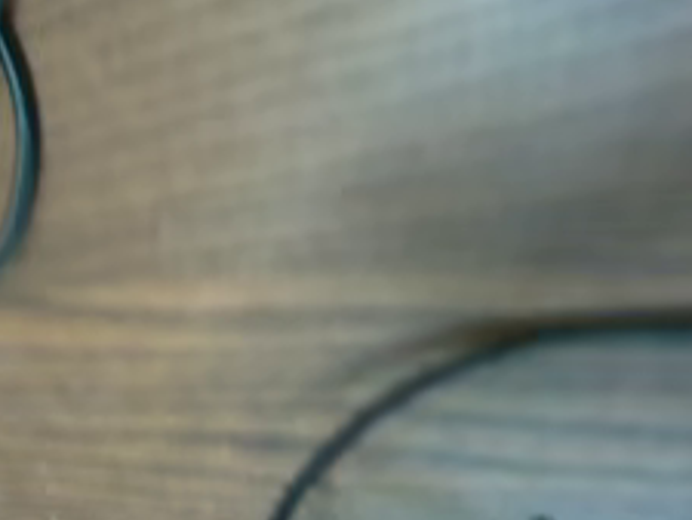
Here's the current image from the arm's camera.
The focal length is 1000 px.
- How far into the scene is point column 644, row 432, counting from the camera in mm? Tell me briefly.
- 210 mm.
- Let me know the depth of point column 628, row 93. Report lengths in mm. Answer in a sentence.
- It's 198 mm away.
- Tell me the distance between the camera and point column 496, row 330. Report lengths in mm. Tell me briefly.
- 214 mm, roughly.
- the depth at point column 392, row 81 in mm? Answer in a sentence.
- It's roughly 210 mm from the lens.
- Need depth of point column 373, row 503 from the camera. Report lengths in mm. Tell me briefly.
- Estimated at 231 mm.
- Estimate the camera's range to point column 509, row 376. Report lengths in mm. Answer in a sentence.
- Point column 509, row 376 sits about 216 mm away.
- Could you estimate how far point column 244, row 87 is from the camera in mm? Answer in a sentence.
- I'd estimate 220 mm.
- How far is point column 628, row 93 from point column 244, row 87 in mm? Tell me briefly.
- 76 mm
